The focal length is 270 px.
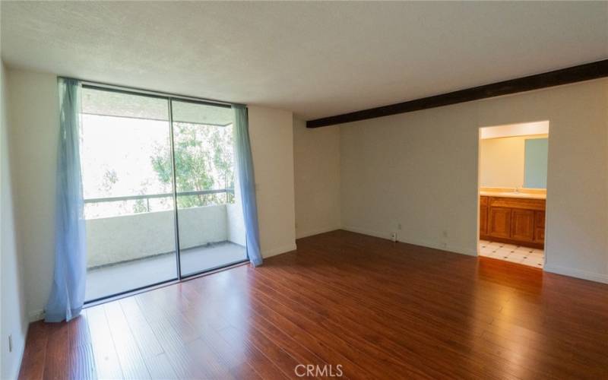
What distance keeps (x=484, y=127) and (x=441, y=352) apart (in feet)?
11.8

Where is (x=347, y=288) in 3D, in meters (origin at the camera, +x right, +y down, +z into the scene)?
(0.55, 1.25, 3.47)

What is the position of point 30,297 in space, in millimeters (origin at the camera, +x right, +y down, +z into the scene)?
(-2779, 1094, 2785)

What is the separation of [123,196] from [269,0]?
13.0 ft

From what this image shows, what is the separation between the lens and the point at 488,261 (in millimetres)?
4301

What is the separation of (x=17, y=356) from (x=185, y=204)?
2160mm

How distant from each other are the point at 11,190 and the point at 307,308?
2999 mm

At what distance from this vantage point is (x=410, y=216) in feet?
17.8

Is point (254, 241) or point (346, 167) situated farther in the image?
point (346, 167)

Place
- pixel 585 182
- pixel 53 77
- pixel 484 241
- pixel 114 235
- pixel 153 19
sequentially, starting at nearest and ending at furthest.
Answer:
pixel 153 19
pixel 53 77
pixel 585 182
pixel 114 235
pixel 484 241

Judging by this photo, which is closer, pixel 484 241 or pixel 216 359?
pixel 216 359

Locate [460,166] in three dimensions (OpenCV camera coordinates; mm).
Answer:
(2662, -395, 4668)

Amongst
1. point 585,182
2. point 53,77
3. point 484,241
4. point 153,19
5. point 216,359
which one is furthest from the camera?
point 484,241

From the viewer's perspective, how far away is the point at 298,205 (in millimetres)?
6086

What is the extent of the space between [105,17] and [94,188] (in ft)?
10.1

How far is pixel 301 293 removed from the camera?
337 centimetres

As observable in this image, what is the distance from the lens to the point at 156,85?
3.29m

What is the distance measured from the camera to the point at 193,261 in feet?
13.5

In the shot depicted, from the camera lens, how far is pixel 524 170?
5.36 metres

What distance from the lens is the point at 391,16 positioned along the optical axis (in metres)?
1.90

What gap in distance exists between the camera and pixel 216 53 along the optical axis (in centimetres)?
244

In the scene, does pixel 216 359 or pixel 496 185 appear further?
pixel 496 185

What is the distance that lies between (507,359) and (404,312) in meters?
0.90
